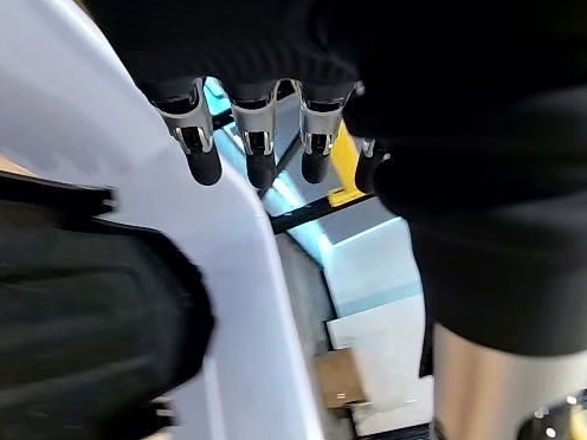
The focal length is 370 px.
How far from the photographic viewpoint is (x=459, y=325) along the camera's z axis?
6.2cm

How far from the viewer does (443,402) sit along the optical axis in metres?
0.070

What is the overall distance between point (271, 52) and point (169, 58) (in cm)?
2.5

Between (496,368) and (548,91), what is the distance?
4.2cm

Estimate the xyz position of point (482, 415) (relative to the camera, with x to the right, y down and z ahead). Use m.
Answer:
(0.034, 0.036, 0.065)

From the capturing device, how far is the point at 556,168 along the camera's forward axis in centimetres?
4.7

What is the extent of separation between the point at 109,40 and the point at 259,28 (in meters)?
0.038

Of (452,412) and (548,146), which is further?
(452,412)

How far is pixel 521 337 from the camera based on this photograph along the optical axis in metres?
0.057

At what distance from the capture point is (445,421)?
2.71 inches

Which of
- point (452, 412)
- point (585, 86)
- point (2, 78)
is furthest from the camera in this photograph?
point (2, 78)

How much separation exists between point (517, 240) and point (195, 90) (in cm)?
11.1

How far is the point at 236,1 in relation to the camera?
6.6cm

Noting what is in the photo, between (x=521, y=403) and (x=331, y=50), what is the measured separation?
0.068m

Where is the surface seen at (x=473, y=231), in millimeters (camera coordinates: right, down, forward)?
(25, 2, 53)

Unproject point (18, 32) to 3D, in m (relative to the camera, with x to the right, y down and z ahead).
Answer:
(-0.132, -0.090, 0.184)

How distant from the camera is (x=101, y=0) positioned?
74 millimetres

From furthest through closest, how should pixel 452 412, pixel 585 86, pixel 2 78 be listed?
pixel 2 78
pixel 452 412
pixel 585 86

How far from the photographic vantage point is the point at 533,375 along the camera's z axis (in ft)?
0.193

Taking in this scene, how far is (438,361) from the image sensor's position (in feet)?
0.227

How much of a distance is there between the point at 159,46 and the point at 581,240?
8.3cm

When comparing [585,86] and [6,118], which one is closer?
[585,86]

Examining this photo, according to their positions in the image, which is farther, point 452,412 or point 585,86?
point 452,412
